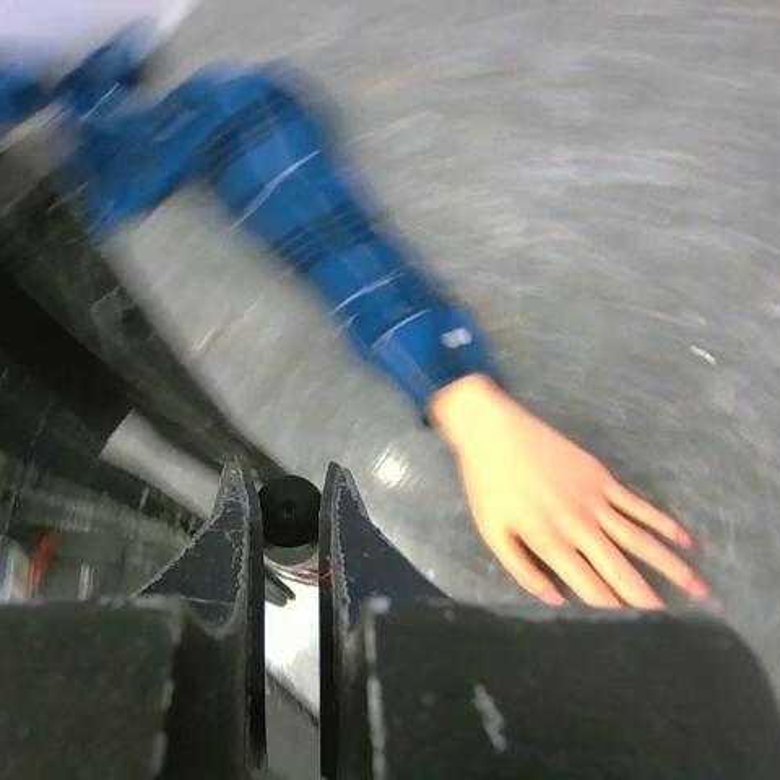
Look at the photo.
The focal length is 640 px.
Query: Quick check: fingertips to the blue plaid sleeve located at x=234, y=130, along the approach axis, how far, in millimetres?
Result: 422 millimetres
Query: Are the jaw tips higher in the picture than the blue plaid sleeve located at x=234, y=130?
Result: No
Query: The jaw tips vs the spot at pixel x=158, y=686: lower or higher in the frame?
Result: Higher
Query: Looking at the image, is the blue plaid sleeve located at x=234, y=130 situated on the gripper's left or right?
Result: Left
